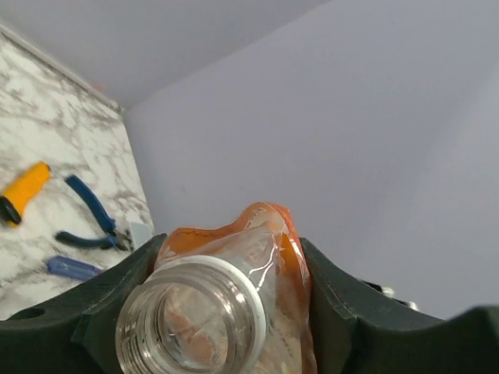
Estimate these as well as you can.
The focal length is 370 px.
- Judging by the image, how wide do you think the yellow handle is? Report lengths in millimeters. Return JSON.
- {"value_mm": 28}
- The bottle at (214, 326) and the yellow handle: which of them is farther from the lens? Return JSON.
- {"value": "yellow handle"}
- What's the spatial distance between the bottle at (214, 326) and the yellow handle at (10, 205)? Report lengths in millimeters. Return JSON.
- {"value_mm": 426}
